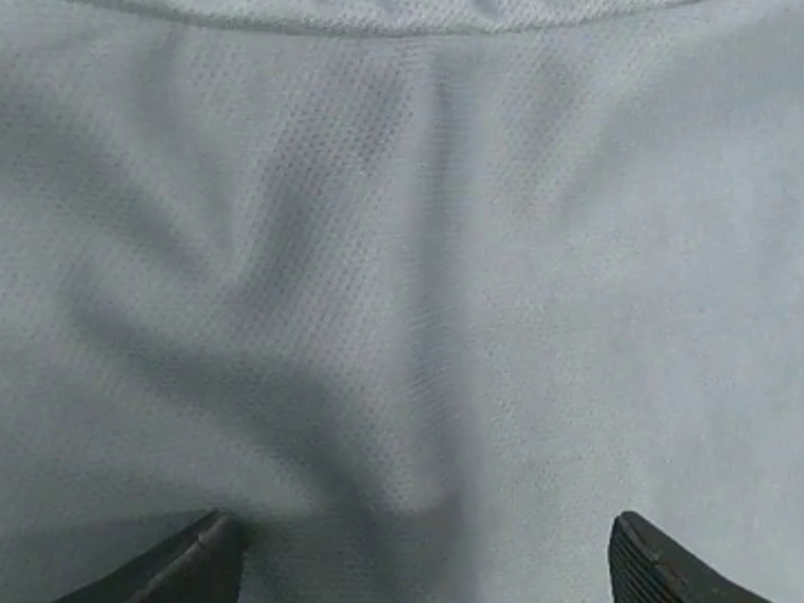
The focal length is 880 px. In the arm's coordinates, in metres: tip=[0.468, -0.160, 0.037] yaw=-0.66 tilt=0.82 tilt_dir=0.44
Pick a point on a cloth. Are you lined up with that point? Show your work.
Cloth: pixel (420, 222)
Where the gripper would land if lowered straight down: (382, 509)
Gap right in the picture ≈ 0.007 m
Gap up in the picture ≈ 0.053 m
Picture right, in the arm's axes = (cos(yaw), sin(yaw)) = (cos(-0.66), sin(-0.66)) = (0.790, -0.613)
Picture up, in the arm's axes = (-sin(yaw), cos(yaw)) = (0.613, 0.790)
Move = gap right × picture right + gap up × picture up = 0.007 × (0.790, -0.613) + 0.053 × (0.613, 0.790) = (0.038, 0.038) m
Target = tip + move = (0.468, -0.160) + (0.038, 0.038) = (0.506, -0.122) m
Length of the move = √(0.038² + 0.038²) = 0.054 m
Lined up (within 0.02 m)? 0.054 ≥ 0.02, so no
